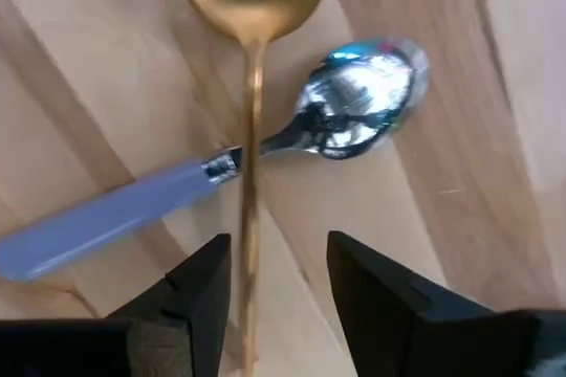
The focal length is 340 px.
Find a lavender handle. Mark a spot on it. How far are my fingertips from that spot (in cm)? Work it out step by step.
Where the fingertips would meet: at (281, 248), depth ≈ 10.9 cm
Lavender handle: at (107, 221), depth ≈ 11.5 cm
Forward = object depth − fingertip depth = 11.5 − 10.9 = 0.6 cm
Right of the fingertips ≈ -5.8 cm
Down from the fingertips ≈ -0.8 cm
Straight-line distance = √(forward² + right² + down²) = √(0.6² + (-5.8)² + (-0.8)²) = 5.9 cm
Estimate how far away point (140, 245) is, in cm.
12.4
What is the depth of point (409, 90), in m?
0.106
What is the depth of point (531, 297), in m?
0.145
